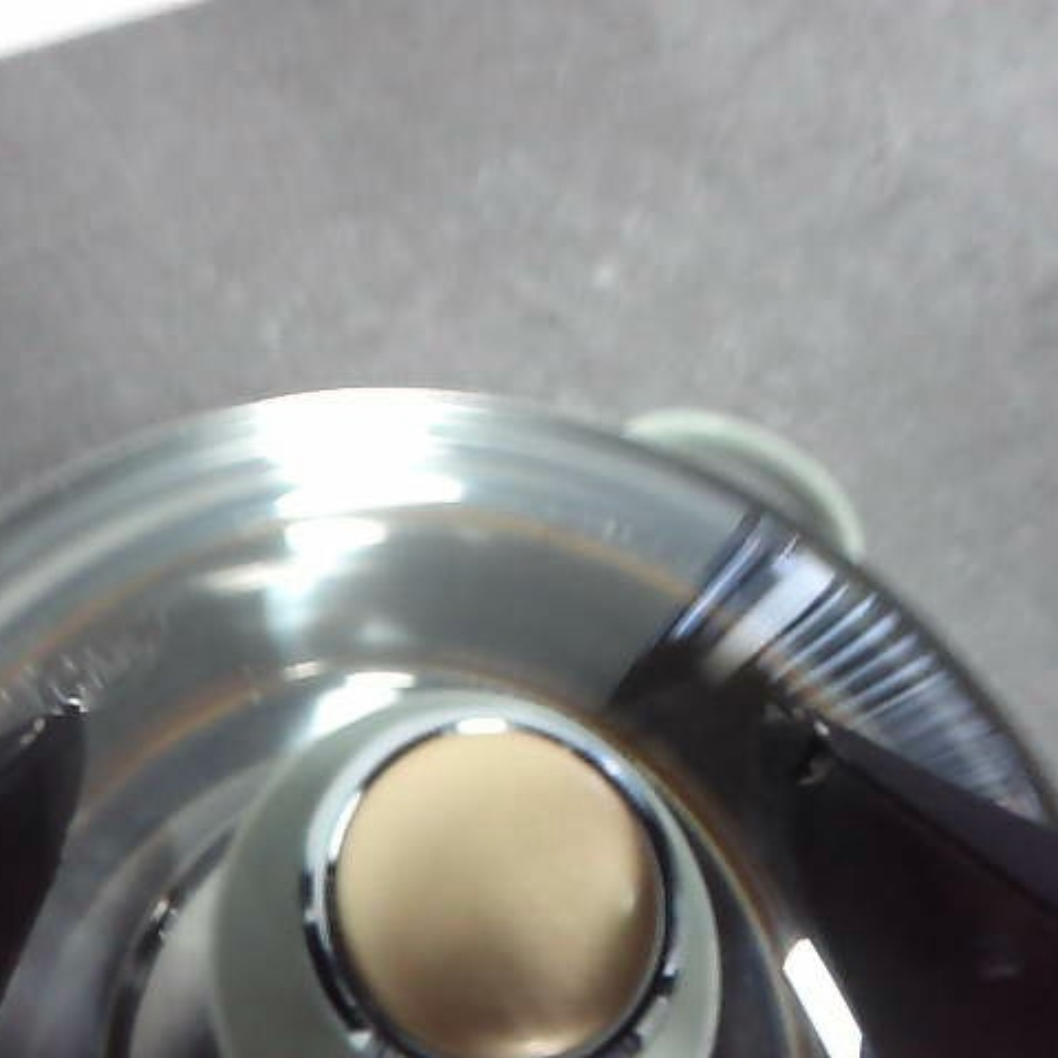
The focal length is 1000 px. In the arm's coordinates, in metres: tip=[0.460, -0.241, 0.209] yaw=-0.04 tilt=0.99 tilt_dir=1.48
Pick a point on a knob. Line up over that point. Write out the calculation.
Knob: at (494, 882)
Going straight down, the gripper lands at: (424, 732)
Offset right in the image ≈ 0.009 m
Offset up in the image ≈ -0.020 m
Image right, in the arm's axes = (cos(yaw), sin(yaw)) = (cos(-0.04), sin(-0.04)) = (0.999, -0.040)
Image up, in the arm's axes = (-sin(yaw), cos(yaw)) = (0.040, 0.999)
Move = offset right × image right + offset up × image up = 0.009 × (0.999, -0.040) + (-0.020) × (0.040, 0.999) = (0.008, -0.020) m
New position = tip + move = (0.460, -0.241) + (0.008, -0.020) = (0.468, -0.261) m
Distance to move = √(0.008² + (-0.020)²) = 0.022 m
Already lined up (within 0.02 m)? 0.022 ≥ 0.02, so no
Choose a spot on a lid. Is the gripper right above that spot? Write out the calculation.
Lid: at (364, 508)
Going straight down, the gripper lands at: (424, 732)
Offset right in the image ≈ -0.009 m
Offset up in the image ≈ 0.080 m
Image right, in the arm's axes = (cos(yaw), sin(yaw)) = (cos(-0.04), sin(-0.04)) = (0.999, -0.040)
Image up, in the arm's axes = (-sin(yaw), cos(yaw)) = (0.040, 0.999)
Move = offset right × image right + offset up × image up = -0.009 × (0.999, -0.040) + 0.080 × (0.040, 0.999) = (-0.006, 0.080) m
New position = tip + move = (0.460, -0.241) + (-0.006, 0.080) = (0.454, -0.161) m
Distance to move = √((-0.006)² + 0.080²) = 0.080 m
Lined up (within 0.02 m)? 0.080 ≥ 0.02, so no
